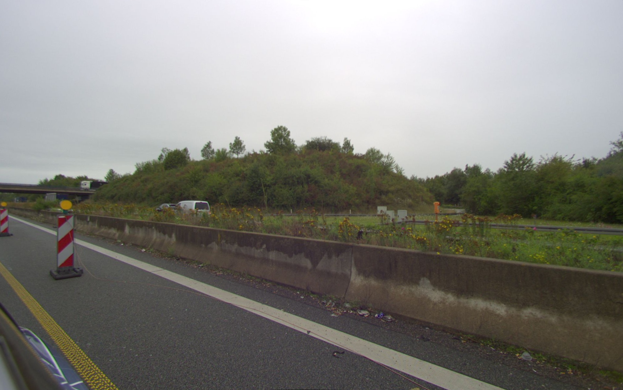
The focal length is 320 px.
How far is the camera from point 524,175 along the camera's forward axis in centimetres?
3709

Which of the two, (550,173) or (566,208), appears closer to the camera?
(566,208)

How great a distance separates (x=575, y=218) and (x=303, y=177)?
3968 cm

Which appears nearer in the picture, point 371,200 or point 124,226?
point 124,226

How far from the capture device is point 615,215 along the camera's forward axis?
2727cm

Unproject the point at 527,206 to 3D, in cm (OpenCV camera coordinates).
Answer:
(2517, 137, 3692)

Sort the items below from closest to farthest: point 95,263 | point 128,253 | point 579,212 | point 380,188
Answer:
point 95,263
point 128,253
point 579,212
point 380,188

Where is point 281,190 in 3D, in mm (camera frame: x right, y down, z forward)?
(-4533, -516, 58060)

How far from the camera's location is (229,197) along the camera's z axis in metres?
59.5

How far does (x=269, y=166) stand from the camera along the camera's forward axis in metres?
67.2

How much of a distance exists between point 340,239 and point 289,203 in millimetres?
50955

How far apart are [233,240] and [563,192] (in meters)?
38.9

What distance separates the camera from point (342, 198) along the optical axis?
5799 centimetres

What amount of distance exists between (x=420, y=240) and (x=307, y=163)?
217ft

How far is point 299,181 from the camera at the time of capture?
193 ft

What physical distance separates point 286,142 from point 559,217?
55.4 meters

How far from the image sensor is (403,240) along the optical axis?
4969mm

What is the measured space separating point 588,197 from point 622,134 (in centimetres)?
690

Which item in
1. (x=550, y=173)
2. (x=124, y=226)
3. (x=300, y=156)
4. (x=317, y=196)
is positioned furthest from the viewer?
(x=300, y=156)

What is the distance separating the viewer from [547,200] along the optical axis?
33680mm

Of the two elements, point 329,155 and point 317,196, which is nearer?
point 317,196

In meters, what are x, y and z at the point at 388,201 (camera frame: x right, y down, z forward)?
(16.14, 1.40, 63.69)

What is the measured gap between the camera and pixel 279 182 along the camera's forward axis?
193ft
